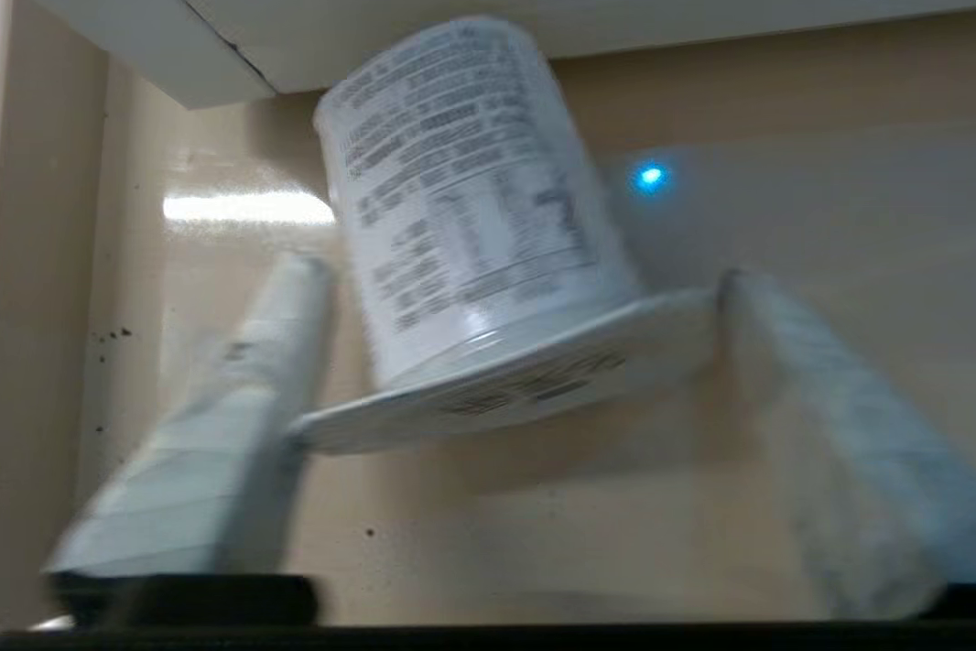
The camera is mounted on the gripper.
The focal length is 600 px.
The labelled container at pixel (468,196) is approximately 1.8 inches in width.
